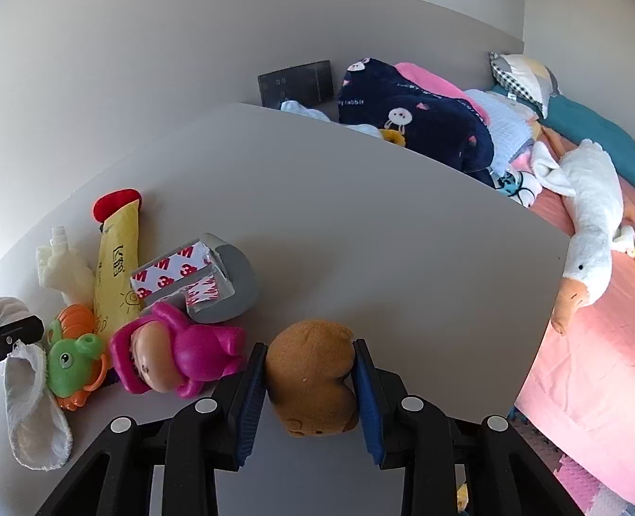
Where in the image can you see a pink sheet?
(616,385)

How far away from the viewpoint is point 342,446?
102 mm

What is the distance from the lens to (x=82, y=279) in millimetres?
146

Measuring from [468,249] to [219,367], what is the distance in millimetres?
160

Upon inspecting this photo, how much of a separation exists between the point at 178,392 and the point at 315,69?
0.566 metres

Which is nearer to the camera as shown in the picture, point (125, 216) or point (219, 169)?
point (125, 216)

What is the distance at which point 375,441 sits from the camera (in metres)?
0.066

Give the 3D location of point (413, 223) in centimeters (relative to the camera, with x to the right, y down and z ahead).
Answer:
(6.6, -2.4, 18.9)

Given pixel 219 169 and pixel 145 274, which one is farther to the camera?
pixel 219 169

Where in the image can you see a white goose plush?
[590, 215]

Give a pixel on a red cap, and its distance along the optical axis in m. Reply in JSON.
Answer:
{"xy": [118, 202], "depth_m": 0.203}

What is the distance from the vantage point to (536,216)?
0.190 metres

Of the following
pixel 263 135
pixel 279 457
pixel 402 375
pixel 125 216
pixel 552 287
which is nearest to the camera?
pixel 279 457

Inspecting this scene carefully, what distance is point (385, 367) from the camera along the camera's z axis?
0.410ft

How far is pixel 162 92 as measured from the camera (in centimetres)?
32.4

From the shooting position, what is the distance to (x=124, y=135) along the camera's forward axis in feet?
1.044

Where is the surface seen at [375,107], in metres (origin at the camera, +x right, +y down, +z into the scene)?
(0.100, -0.257, 0.441)

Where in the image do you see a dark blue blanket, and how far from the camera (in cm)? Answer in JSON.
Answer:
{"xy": [413, 117], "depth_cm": 39.7}

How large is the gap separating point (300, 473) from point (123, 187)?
0.326 meters

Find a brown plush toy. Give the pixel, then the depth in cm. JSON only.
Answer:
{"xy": [312, 376], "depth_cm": 9.4}

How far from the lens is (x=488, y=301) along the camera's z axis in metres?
0.144

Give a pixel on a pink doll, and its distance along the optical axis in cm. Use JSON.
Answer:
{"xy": [178, 352], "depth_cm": 10.2}

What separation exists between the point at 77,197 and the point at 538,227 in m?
0.507
